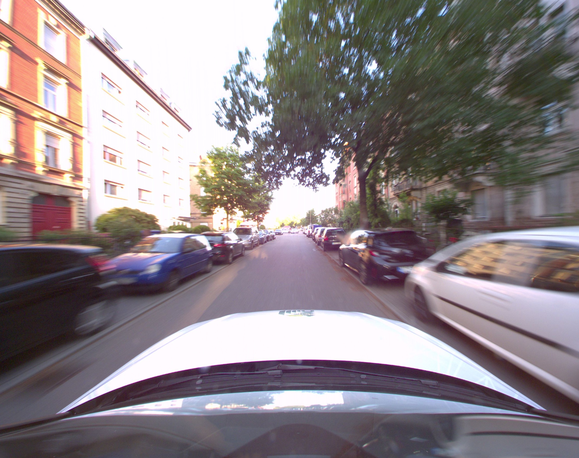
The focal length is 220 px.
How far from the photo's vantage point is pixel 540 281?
197 centimetres

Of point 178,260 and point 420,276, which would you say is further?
point 178,260

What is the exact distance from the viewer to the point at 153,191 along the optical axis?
23.5m

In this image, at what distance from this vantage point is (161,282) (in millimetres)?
5258

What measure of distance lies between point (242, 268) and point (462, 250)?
7.20 m

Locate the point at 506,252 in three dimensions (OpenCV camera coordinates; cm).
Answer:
(209, 24, 213)

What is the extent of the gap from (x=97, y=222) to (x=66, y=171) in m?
3.70

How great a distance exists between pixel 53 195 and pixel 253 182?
12.7 metres

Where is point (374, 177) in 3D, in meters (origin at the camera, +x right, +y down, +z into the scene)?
(5.41, -3.30, 14.51)

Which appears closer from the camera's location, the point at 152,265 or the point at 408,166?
the point at 152,265

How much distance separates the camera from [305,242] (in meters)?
22.6

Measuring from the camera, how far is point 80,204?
15454 mm

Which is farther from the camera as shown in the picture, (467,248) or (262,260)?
(262,260)

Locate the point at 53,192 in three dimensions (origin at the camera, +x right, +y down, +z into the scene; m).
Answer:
(-15.23, -2.17, 13.72)

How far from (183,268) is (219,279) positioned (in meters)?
1.17

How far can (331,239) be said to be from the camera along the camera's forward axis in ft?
44.1

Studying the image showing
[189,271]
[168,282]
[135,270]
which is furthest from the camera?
[189,271]

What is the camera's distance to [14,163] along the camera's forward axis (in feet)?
38.7

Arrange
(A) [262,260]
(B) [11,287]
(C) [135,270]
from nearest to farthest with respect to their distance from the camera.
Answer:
(B) [11,287]
(C) [135,270]
(A) [262,260]

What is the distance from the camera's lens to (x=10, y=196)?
11658mm

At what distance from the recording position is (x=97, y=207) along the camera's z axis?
55.1ft

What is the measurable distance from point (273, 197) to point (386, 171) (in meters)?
25.2

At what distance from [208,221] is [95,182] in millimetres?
29259
